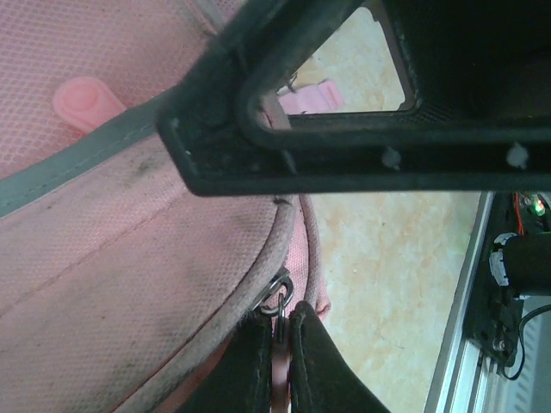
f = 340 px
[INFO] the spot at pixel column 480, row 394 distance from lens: 31 centimetres
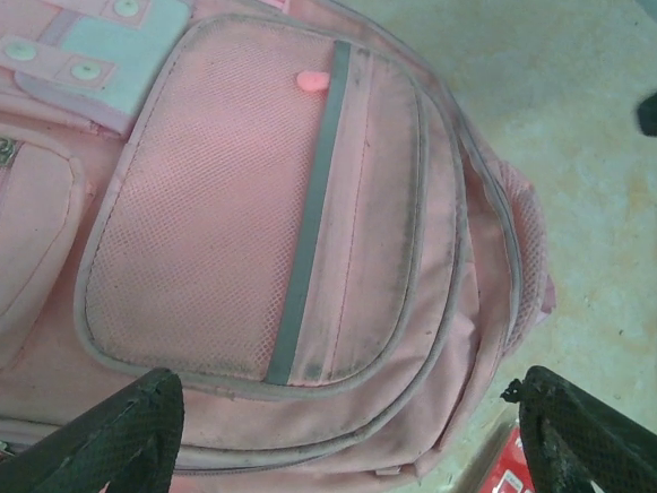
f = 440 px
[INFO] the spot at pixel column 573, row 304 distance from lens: 34 centimetres
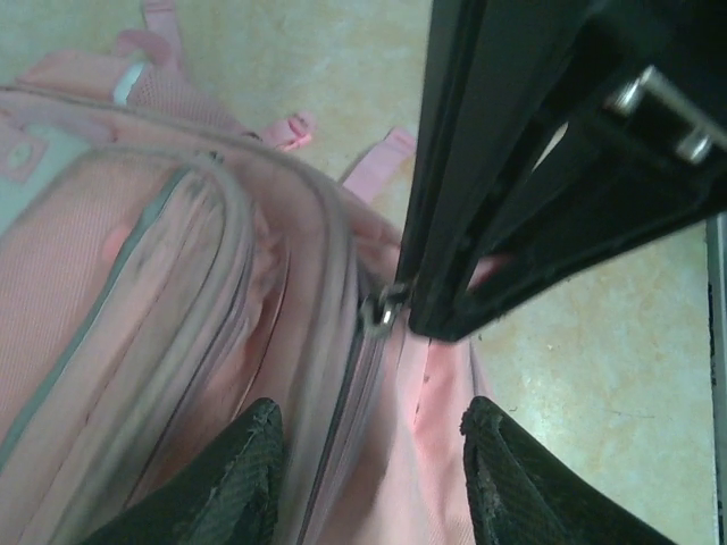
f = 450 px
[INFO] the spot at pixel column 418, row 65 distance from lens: 40 centimetres
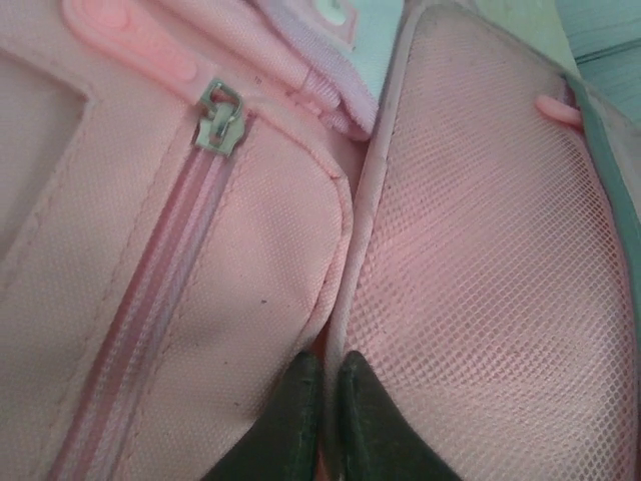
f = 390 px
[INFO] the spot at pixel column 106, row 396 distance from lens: 8 centimetres
